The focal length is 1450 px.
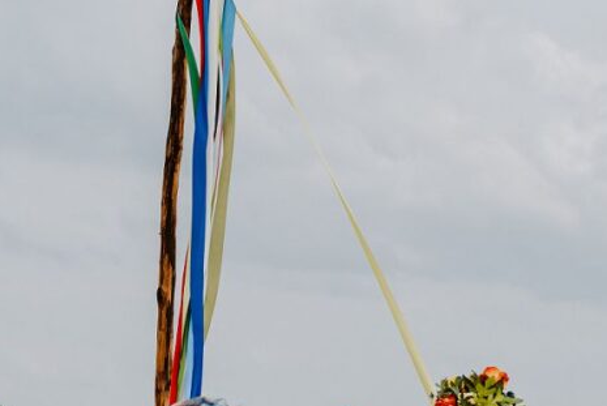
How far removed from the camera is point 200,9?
5.22 metres

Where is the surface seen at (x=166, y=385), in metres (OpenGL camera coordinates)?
(-0.47, -0.62, -4.92)

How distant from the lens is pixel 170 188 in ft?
16.9

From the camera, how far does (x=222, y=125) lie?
5.29m

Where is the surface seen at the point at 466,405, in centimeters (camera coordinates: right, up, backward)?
(43, -54, -390)

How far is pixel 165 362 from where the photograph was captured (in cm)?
493

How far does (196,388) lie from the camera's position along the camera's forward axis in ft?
15.7

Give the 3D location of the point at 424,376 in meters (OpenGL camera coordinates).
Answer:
(0.35, -0.50, -4.19)

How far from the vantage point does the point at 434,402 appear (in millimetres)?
4014

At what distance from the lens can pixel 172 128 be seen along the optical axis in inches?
203

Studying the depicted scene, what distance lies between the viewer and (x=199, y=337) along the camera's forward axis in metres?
4.88

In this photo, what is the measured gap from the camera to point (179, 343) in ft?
16.0

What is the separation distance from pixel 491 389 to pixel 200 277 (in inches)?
54.2
